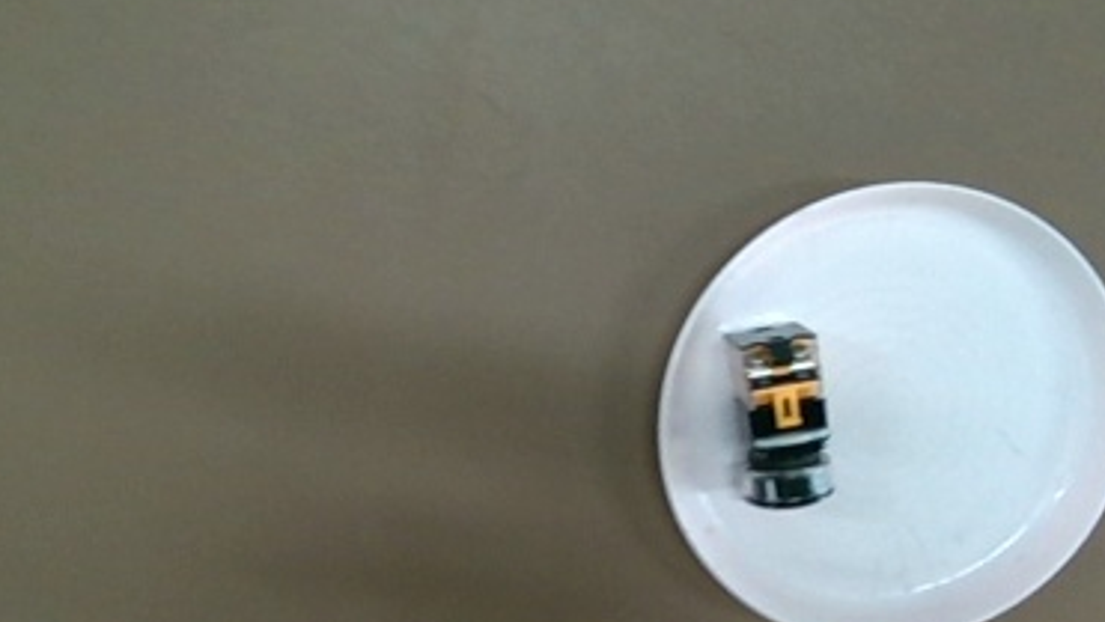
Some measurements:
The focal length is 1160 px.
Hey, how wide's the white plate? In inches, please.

7.3 inches

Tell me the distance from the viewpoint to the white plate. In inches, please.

17.9 inches

